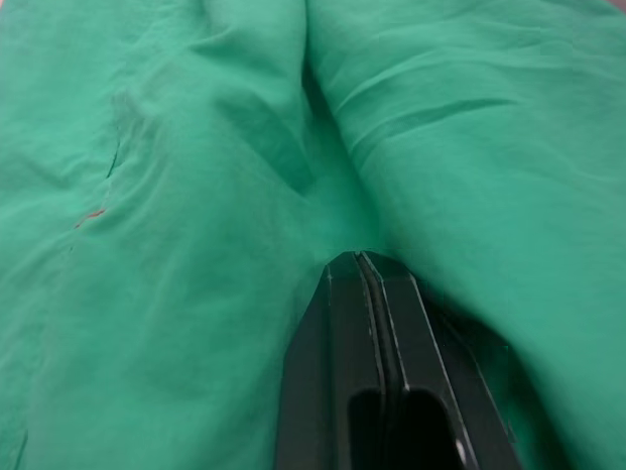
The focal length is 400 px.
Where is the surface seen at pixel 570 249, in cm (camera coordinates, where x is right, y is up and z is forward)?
(4.3, -0.2, 6.6)

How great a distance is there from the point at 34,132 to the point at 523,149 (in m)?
0.145

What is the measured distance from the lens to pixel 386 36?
101 millimetres

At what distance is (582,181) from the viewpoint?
7.5cm

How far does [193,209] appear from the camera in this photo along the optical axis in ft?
0.255

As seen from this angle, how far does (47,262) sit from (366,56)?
9.2 centimetres

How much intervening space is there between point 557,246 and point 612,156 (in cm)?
3.0

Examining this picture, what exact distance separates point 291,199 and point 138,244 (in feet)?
0.115

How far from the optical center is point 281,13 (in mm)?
112

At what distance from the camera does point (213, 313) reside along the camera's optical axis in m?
0.072

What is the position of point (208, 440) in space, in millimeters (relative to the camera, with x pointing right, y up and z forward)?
(-16, -32, 61)

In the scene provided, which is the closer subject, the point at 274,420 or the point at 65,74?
the point at 274,420

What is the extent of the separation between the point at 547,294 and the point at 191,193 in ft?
0.218

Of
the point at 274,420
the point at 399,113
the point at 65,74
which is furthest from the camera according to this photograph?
the point at 65,74

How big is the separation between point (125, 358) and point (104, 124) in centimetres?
9.0

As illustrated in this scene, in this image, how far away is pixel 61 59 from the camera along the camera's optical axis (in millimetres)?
154

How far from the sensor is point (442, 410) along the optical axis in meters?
0.054

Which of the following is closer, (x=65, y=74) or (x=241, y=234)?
(x=241, y=234)

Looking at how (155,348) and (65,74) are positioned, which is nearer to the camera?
(155,348)

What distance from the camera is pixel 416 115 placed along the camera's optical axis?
86mm

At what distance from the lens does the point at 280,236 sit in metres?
0.087

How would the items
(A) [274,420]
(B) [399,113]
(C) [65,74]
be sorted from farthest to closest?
(C) [65,74], (B) [399,113], (A) [274,420]

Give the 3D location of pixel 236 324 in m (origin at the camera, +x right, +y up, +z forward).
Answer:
(-0.014, -0.016, 0.072)
